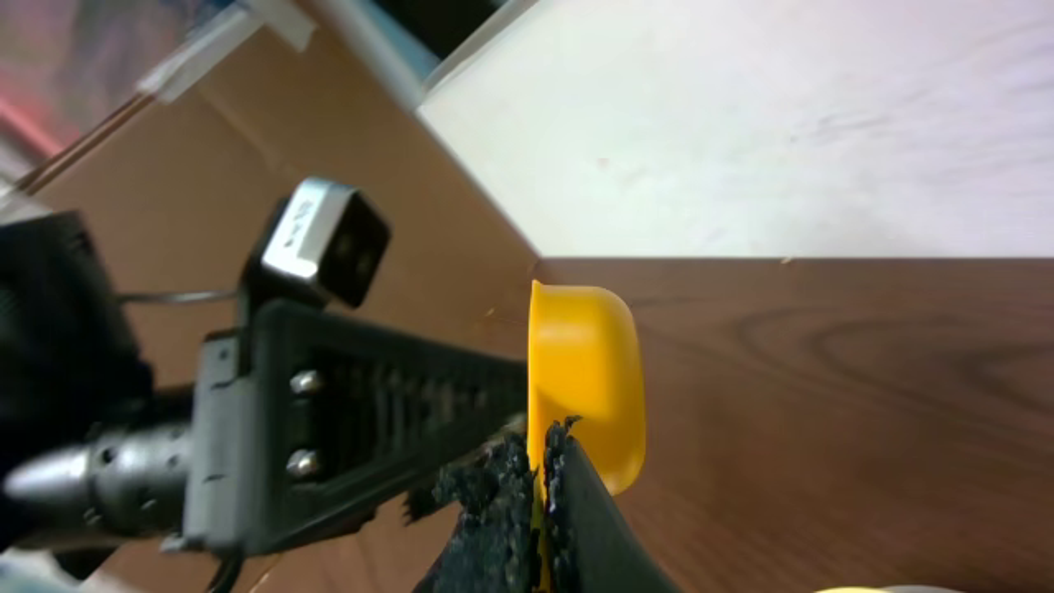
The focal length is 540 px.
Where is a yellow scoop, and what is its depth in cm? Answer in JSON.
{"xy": [583, 351], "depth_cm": 11.4}
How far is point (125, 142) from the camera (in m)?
0.71
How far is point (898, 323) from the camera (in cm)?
42.6
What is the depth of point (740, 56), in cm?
43.4
